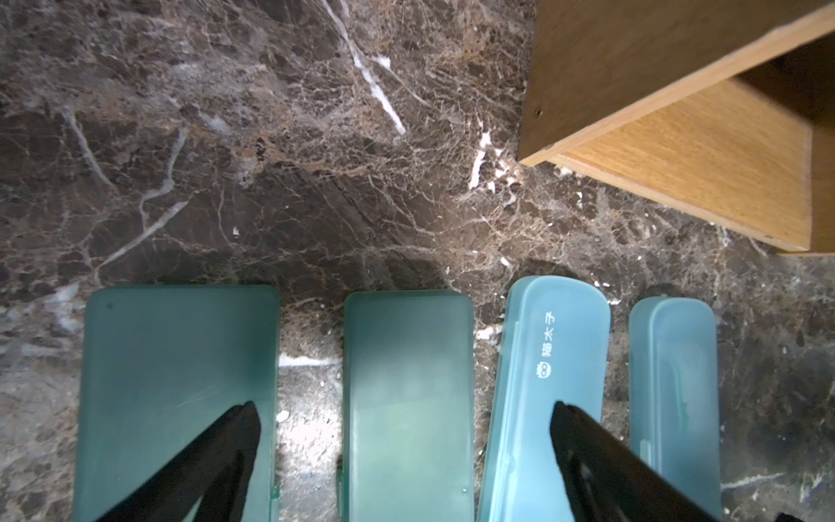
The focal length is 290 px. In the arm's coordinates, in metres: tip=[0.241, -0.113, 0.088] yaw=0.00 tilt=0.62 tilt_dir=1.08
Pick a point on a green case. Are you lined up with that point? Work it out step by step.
Green case: at (407, 450)
Where the gripper would land if it went straight down: (378, 371)
Gap right in the picture ≈ 0.015 m
Gap up in the picture ≈ -0.037 m
Picture right, in the arm's axes = (cos(yaw), sin(yaw)) = (cos(0.00), sin(0.00)) = (1.000, 0.000)
Picture up, in the arm's axes = (-sin(yaw), cos(yaw)) = (0.000, 1.000)
Move = gap right × picture right + gap up × picture up = 0.015 × (1.000, 0.000) + (-0.037) × (0.000, 1.000) = (0.015, -0.037) m
New position = tip + move = (0.241, -0.113) + (0.015, -0.037) = (0.256, -0.150) m
Length of the move = √(0.015² + (-0.037)²) = 0.040 m
Lined up (within 0.02 m)? 0.040 ≥ 0.02, so no
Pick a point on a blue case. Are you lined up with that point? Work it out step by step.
Blue case: at (674, 385)
Where the gripper would land if it went straight down: (378, 371)
Gap right in the picture ≈ 0.215 m
Gap up in the picture ≈ -0.031 m
Picture right, in the arm's axes = (cos(yaw), sin(yaw)) = (cos(0.00), sin(0.00)) = (1.000, 0.000)
Picture up, in the arm's axes = (-sin(yaw), cos(yaw)) = (0.000, 1.000)
Move = gap right × picture right + gap up × picture up = 0.215 × (1.000, 0.000) + (-0.031) × (0.000, 1.000) = (0.215, -0.031) m
New position = tip + move = (0.241, -0.113) + (0.215, -0.031) = (0.456, -0.144) m
Length of the move = √(0.215² + (-0.031)²) = 0.217 m
Lined up (within 0.02 m)? 0.217 ≥ 0.02, so no
